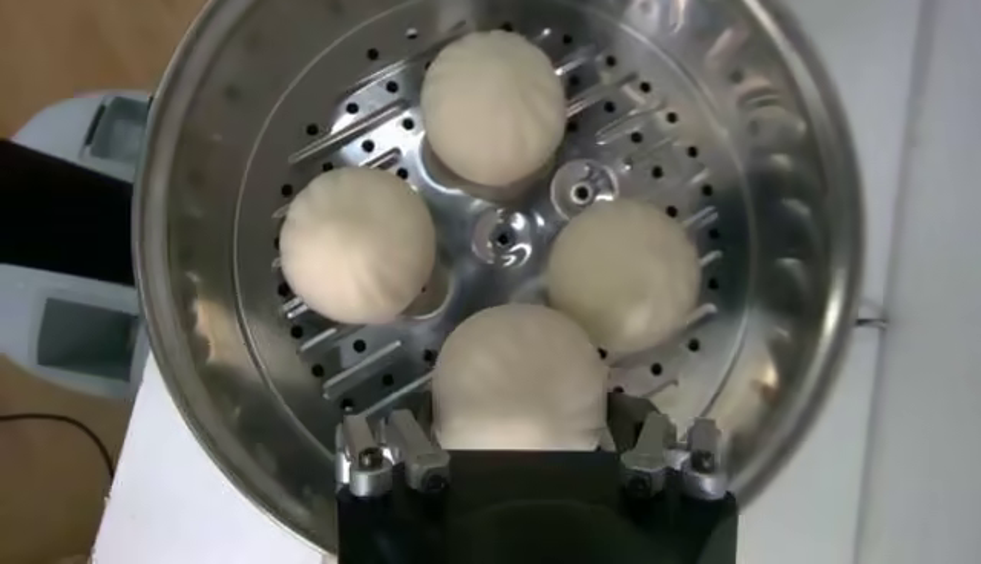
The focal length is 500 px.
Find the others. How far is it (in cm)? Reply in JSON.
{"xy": [492, 85], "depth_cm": 23.4}
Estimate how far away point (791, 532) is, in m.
0.407
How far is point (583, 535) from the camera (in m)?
0.128
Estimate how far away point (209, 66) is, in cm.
21.0
